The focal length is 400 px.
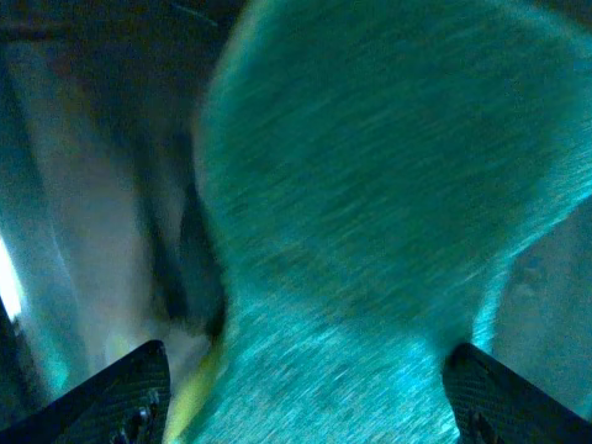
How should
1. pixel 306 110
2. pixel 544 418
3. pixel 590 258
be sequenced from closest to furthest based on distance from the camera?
pixel 544 418, pixel 306 110, pixel 590 258

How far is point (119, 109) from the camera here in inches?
3.30

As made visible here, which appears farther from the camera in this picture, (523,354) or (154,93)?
(523,354)

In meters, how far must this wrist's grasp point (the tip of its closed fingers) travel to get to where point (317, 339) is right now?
0.02

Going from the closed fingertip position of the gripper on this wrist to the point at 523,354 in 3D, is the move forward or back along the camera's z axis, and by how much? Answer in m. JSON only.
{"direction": "forward", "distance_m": 0.026}

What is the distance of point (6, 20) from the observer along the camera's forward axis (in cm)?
7.6

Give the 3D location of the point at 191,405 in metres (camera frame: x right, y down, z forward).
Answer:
(-0.031, 0.054, 0.118)

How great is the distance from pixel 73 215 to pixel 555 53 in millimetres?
112

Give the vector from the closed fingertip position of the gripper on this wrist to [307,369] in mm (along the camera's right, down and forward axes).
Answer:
(1, 8, 19)

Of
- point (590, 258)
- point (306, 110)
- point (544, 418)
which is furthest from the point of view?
point (590, 258)

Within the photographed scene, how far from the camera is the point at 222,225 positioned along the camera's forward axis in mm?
96

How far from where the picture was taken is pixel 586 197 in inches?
3.88

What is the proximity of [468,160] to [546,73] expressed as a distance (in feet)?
0.08

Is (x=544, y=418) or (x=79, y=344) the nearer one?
(x=544, y=418)

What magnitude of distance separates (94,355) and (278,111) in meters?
0.08

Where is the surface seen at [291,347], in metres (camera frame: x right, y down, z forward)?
(-0.001, 0.035, 0.112)

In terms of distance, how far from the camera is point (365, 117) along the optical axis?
0.09 meters

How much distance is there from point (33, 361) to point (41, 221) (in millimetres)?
38

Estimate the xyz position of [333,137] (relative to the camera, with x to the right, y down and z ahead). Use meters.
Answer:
(0.008, -0.019, 0.088)

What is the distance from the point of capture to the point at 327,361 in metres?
0.11

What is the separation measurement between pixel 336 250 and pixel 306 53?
4.6 centimetres

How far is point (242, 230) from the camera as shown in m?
0.10

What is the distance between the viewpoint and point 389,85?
8.4 centimetres

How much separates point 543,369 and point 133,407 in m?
0.12

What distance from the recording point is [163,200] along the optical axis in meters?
0.09

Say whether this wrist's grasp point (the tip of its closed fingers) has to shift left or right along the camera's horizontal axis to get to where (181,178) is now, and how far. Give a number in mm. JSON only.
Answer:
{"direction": "left", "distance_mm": 28}

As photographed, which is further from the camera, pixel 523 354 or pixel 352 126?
pixel 523 354
